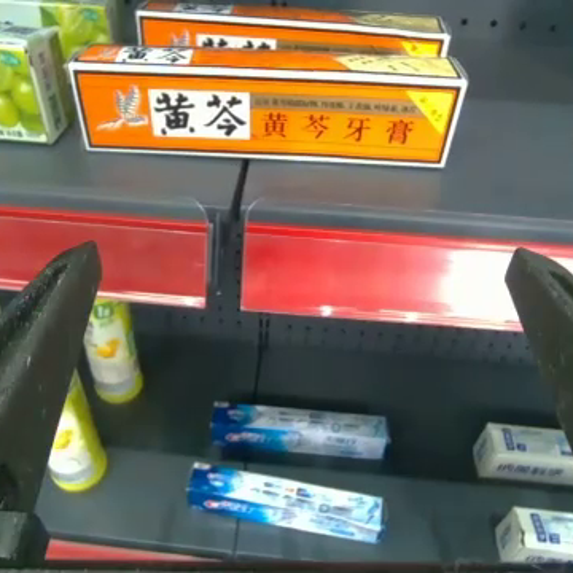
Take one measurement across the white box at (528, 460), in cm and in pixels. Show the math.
Actual size ≈ 6.0 cm
Edges: (527, 480), (531, 428)
Size in pixels = √((531 - 527)² + (480 - 428)²) = 52 px
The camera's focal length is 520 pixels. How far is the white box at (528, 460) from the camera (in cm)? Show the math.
Depth = focal length · actual size / size in pixels = 520 · 6.0 / 52 = 60.0 cm
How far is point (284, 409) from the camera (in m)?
0.588
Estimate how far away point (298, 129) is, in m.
0.256
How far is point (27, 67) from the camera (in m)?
0.250
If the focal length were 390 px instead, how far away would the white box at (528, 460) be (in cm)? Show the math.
Depth = focal length · actual size / size in pixels = 390 · 6.0 / 52 = 45.0 cm
